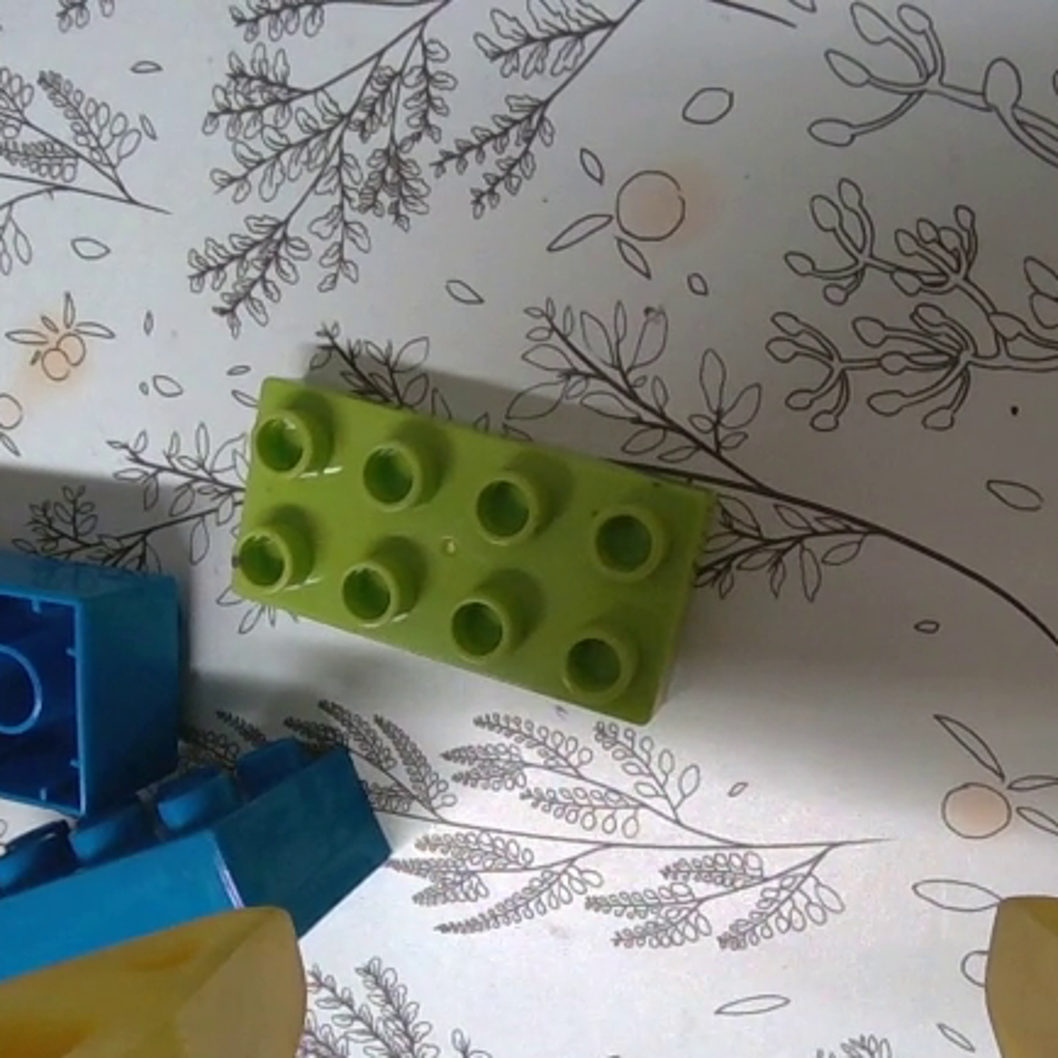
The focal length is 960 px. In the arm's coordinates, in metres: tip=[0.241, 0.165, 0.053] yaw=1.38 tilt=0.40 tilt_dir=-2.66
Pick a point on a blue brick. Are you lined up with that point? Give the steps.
Blue brick: pixel (18, 676)
Going straight down, the gripper lands at: (717, 800)
Offset right in the picture ~ -0.099 m
Offset up in the picture ~ 0.019 m
Picture right, in the arm's axes = (cos(yaw), sin(yaw)) = (cos(1.38), sin(1.38)) = (0.190, 0.982)
Picture up, in the arm's axes = (-sin(yaw), cos(yaw)) = (-0.982, 0.190)
Move = offset right * picture right + offset up * picture up = -0.099 * (0.190, 0.982) + 0.019 * (-0.982, 0.190) = (-0.037, -0.094) m
New position = tip + move = (0.241, 0.165) + (-0.037, -0.094) = (0.204, 0.071) m
Distance to move = sqrt((-0.037)**2 + (-0.094)**2) = 0.101 m
Lined up (within 0.02 m)? 0.101 >= 0.02, so no
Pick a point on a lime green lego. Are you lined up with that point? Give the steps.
Lime green lego: pixel (515, 561)
Going straight down, the gripper lands at: (717, 800)
Offset right in the picture ~ -0.024 m
Offset up in the picture ~ 0.035 m
Picture right, in the arm's axes = (cos(yaw), sin(yaw)) = (cos(1.38), sin(1.38)) = (0.190, 0.982)
Picture up, in the arm's axes = (-sin(yaw), cos(yaw)) = (-0.982, 0.190)
Move = offset right * picture right + offset up * picture up = -0.024 * (0.190, 0.982) + 0.035 * (-0.982, 0.190) = (-0.039, -0.017) m
New position = tip + move = (0.241, 0.165) + (-0.039, -0.017) = (0.202, 0.148) m
Distance to move = sqrt((-0.039)**2 + (-0.017)**2) = 0.043 m
Lined up (within 0.02 m)? 0.043 >= 0.02, so no
